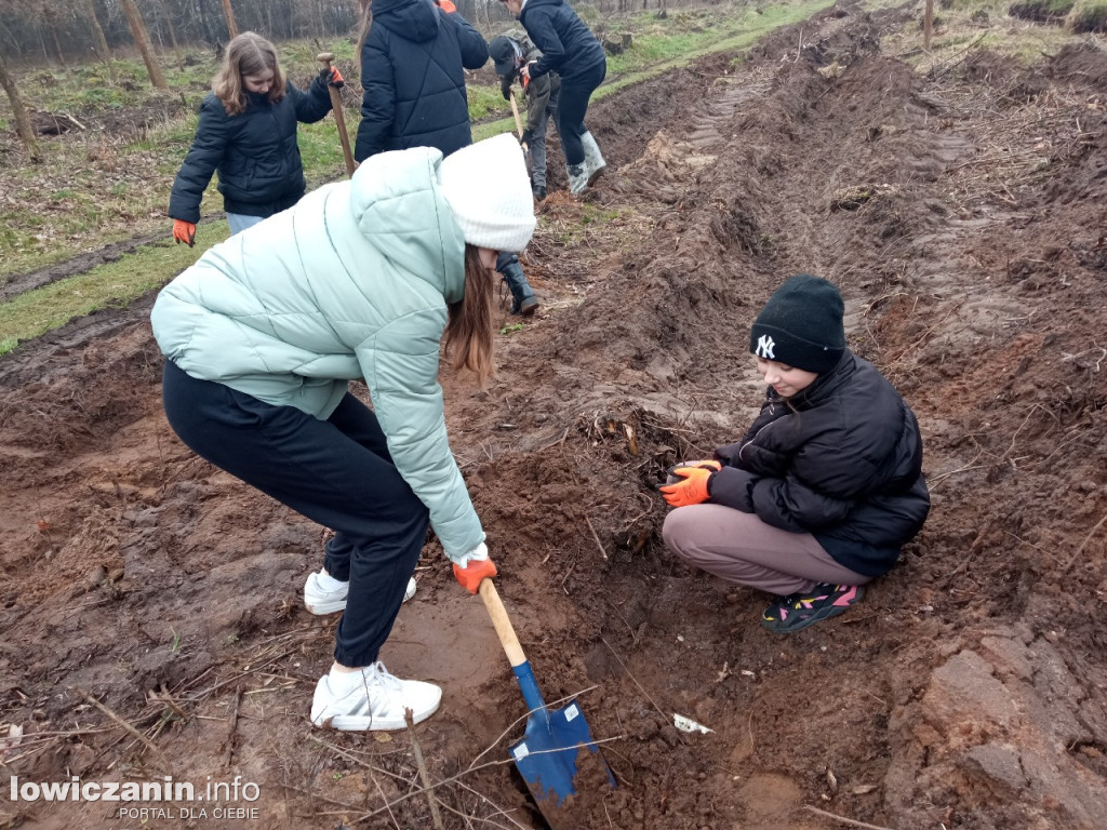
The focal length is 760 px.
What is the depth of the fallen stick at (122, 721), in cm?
243.6
